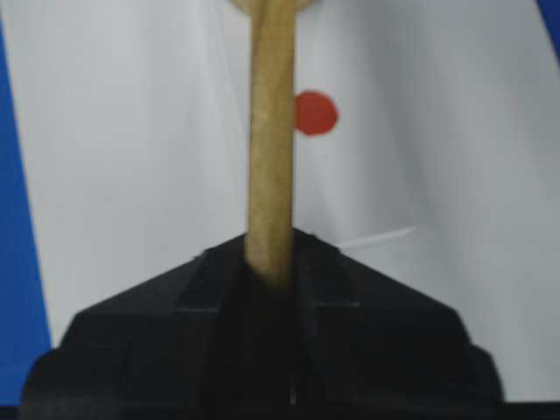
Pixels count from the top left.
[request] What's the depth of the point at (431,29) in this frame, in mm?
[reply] 248 mm
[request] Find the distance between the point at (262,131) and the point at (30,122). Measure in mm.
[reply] 142 mm
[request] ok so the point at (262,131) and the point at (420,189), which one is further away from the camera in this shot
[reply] the point at (420,189)
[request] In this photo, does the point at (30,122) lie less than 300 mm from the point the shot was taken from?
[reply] yes
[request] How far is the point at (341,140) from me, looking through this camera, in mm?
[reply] 218 mm
